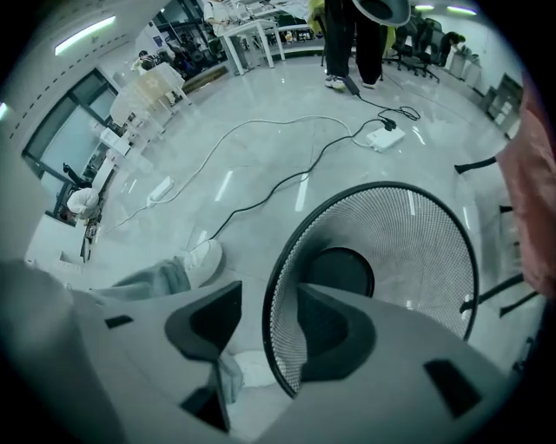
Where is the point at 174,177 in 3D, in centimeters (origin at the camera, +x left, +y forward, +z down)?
(58.7, 67.3, -26.6)

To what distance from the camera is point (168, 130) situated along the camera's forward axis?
3.894 ft

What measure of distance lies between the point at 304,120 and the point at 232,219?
1.922ft

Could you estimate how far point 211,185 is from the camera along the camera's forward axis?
0.543 metres

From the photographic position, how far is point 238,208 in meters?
0.459

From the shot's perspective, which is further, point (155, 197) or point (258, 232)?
point (155, 197)

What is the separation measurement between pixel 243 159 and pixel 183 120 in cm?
137.3

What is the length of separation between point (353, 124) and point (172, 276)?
2.935 feet

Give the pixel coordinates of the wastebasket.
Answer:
(408, 252)

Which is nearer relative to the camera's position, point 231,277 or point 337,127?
point 231,277

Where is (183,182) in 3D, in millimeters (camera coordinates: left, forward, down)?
(467, 616, -207)

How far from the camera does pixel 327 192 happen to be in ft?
1.294

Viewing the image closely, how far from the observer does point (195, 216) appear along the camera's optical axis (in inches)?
19.83

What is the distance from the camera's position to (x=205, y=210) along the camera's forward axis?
0.501 m

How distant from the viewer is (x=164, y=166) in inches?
30.70

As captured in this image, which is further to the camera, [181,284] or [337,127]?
[337,127]

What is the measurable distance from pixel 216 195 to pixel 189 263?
0.288m

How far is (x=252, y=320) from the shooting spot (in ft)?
1.053
